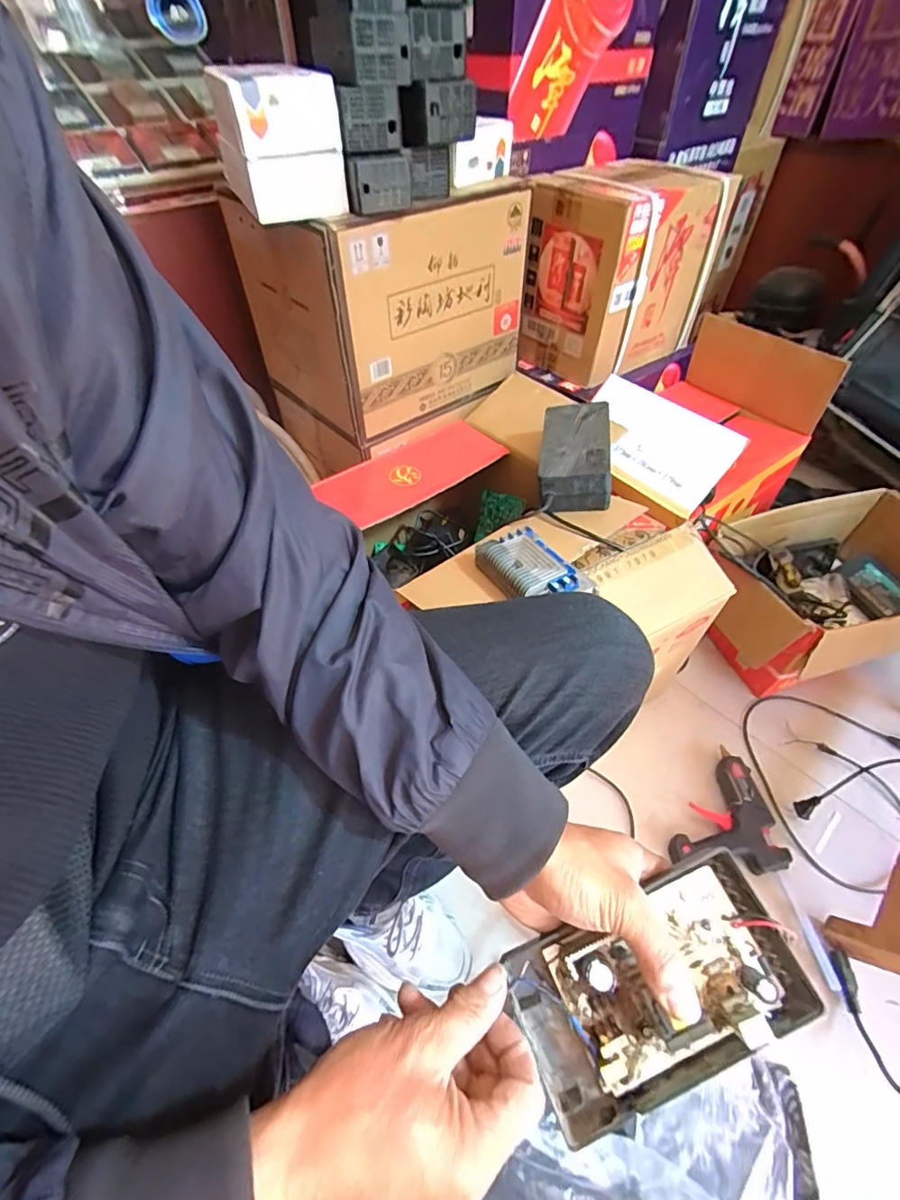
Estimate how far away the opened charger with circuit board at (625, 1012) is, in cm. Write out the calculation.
Edge pixels: (535, 1065), (787, 939)
Actual span ≈ 17.2 cm
Apparent span = √((787 − 535)² + (1065 − 939)²) = 282 px
Focal length ≈ 500 px
Depth = focal length × actual span ÷ apparent span = 500 × 17.2 ÷ 282 = 30.5 cm
